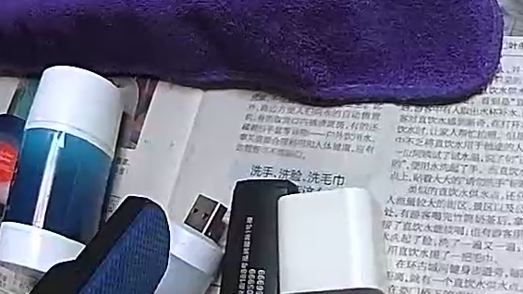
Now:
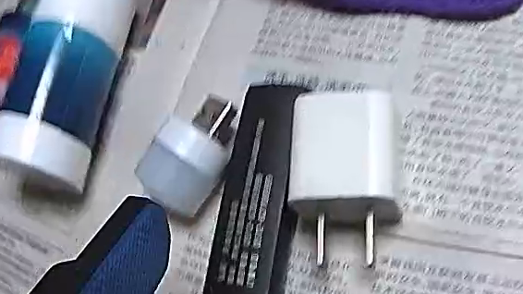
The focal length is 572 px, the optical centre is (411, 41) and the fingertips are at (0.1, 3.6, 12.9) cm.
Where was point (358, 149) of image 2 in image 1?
[340, 244]
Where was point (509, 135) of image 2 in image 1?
[485, 213]
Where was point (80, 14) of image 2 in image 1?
[71, 120]
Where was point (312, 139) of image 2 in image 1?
[297, 237]
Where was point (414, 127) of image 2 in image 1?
[394, 213]
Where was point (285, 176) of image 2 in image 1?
[276, 269]
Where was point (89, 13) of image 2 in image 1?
[79, 119]
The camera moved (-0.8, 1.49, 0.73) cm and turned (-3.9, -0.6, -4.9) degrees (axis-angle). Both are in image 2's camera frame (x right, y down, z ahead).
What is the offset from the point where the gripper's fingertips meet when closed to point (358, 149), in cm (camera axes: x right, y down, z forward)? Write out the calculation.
Match in image 1: (340, 244)
Lens distortion: too large to triangulate
Depth ≈ 13.7 cm
Right of the camera = (x − centre x) × depth / focal length = (358 − 411) × 13.7 / 572 = -1.3 cm
Down from the camera = (y − centre y) × depth / focal length = (149 − 41) × 13.7 / 572 = 2.6 cm
Offset = (right, down, depth) − fingertips = (-1.3, 2.6, 13.7) − (0.1, 3.6, 12.9) = (-1.4, -1.0, 0.8) cm
If I closed now, would that point be between the fingertips? maybe
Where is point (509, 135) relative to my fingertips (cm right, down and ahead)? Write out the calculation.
Match in image 1: (485, 213)
Lens distortion: too large to triangulate
Depth ≈ 16.0 cm
Right of the camera = (x − centre x) × depth / focal length = (509 − 411) × 16.0 / 572 = 2.7 cm
Down from the camera = (y − centre y) × depth / focal length = (135 − 41) × 16.0 / 572 = 2.6 cm
Offset = (right, down, depth) − fingertips = (2.7, 2.6, 16.0) − (0.1, 3.6, 12.9) = (2.6, -1.0, 3.1) cm
If I closed now, would that point be between the fingertips? no
